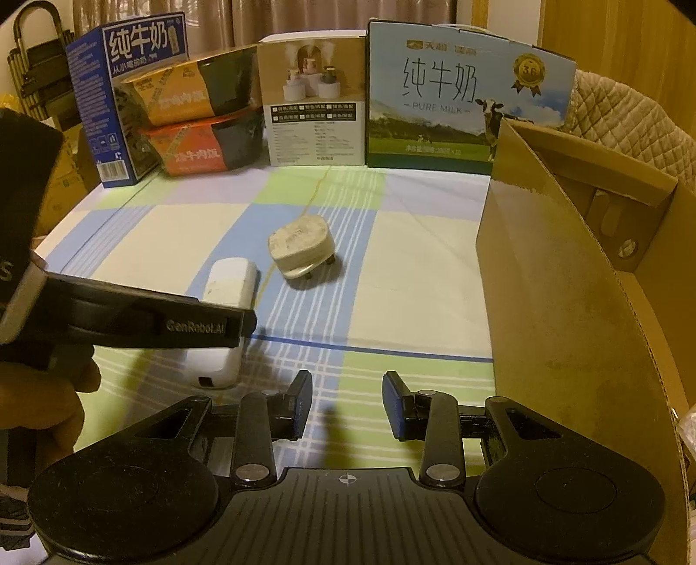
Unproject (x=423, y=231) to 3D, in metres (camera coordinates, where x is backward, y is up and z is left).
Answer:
(-0.306, 0.067, -0.073)

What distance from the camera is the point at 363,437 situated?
0.177 meters

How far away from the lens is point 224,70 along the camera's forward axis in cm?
29.9

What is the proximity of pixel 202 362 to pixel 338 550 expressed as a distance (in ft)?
0.595

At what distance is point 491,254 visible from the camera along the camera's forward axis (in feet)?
0.758

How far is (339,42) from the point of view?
28.6cm

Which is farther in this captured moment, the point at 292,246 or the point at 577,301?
the point at 292,246

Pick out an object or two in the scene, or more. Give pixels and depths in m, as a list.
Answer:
- milk carton box [460, 95]: 0.320 m
- open brown cardboard box [565, 278]: 0.110 m
- white product box [315, 100]: 0.344 m
- blue milk box [117, 95]: 0.311 m

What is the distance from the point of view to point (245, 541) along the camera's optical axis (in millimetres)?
39

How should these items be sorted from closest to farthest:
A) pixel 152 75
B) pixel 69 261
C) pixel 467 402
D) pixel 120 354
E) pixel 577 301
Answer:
1. pixel 577 301
2. pixel 467 402
3. pixel 120 354
4. pixel 152 75
5. pixel 69 261

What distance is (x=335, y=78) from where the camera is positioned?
0.321 m

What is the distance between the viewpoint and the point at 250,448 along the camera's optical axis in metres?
0.066

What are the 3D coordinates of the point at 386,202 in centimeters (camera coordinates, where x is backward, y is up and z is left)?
(-34.3, 10.7, -4.2)

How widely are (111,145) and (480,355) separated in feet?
1.830

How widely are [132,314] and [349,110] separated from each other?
14.04 inches

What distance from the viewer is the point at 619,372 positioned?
0.068 metres

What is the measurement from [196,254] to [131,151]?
282 mm
